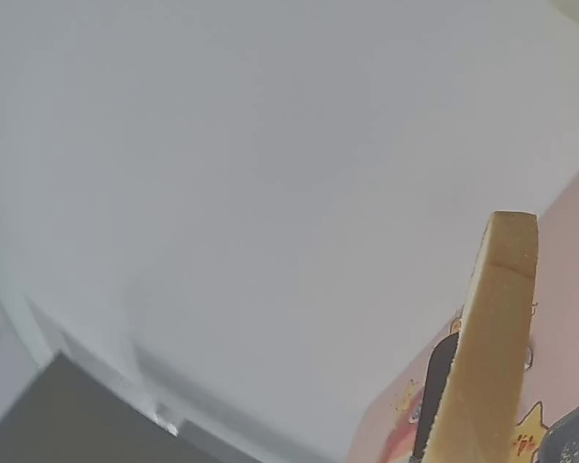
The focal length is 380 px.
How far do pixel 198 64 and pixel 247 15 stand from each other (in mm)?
119

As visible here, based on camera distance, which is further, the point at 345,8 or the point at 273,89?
the point at 273,89

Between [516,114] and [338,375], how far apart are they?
2.292ft

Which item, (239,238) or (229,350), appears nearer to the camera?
(239,238)

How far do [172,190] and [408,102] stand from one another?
0.513m

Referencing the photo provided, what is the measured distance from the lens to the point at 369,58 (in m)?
0.458

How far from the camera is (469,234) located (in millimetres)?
498

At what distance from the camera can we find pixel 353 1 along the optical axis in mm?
433

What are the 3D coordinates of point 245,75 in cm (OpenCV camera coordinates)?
(-7.5, -22.7, 57.5)

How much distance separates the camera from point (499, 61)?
0.369 meters

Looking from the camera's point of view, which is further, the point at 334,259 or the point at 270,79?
the point at 334,259

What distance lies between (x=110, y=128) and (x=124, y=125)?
0.174 feet

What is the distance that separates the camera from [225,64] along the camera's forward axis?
583 millimetres

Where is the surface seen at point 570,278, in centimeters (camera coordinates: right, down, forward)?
(23.9, 3.8, 26.5)

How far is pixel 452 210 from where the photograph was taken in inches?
19.53

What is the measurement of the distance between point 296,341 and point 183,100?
0.540 metres

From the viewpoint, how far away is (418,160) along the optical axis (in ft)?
1.600

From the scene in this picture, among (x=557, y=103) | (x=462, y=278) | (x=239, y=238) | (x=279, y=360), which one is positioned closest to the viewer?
(x=557, y=103)

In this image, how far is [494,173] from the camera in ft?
1.428

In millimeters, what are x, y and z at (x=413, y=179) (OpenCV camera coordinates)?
(165, -75, 506)

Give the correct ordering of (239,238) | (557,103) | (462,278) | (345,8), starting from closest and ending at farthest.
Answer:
(557,103) → (345,8) → (462,278) → (239,238)

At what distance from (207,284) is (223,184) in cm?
29.5

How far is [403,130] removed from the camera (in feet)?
1.574
